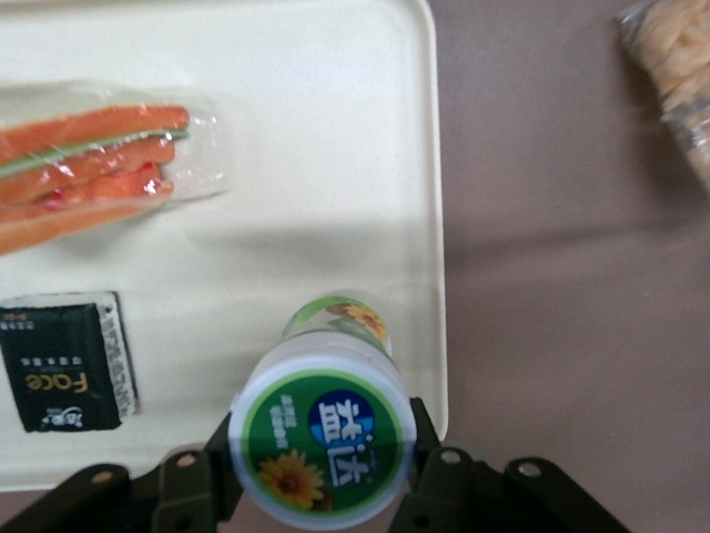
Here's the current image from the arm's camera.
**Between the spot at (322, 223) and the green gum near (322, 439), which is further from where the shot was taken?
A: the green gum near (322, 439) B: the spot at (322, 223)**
B

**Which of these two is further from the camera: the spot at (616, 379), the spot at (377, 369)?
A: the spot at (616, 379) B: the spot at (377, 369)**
A

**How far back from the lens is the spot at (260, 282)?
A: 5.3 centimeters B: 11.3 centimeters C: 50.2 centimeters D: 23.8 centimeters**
D

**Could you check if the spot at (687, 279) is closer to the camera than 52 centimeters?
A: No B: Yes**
B

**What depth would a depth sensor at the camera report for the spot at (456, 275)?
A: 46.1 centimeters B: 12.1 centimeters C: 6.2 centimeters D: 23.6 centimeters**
D

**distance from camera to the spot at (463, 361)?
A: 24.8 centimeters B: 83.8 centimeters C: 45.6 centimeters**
A

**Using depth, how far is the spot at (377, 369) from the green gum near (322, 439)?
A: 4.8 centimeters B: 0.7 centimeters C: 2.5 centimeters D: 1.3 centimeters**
C

